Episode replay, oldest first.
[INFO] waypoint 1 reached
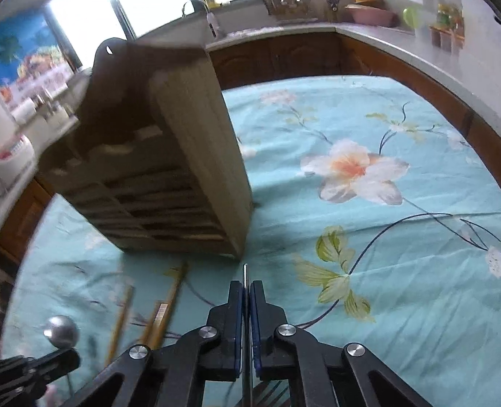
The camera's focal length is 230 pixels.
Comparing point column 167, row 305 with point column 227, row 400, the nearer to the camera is point column 227, row 400.
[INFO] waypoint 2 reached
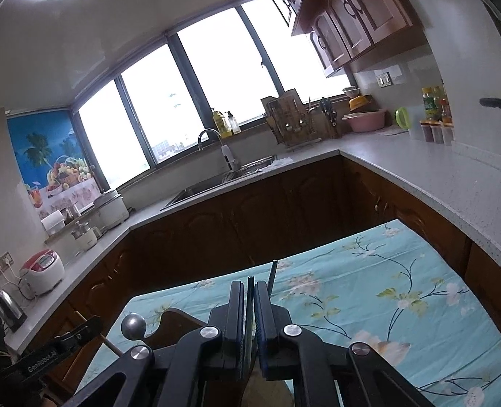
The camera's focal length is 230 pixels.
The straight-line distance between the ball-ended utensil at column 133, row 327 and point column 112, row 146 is 235 cm.
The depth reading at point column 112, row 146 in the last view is 198 cm.
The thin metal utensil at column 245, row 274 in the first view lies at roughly 14 cm from the camera.
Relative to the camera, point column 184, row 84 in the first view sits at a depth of 9 cm.
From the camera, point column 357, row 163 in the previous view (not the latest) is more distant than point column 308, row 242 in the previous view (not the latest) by 4 cm.
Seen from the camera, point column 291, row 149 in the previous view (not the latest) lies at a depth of 22 cm.
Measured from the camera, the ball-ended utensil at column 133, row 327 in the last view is 19 cm away.
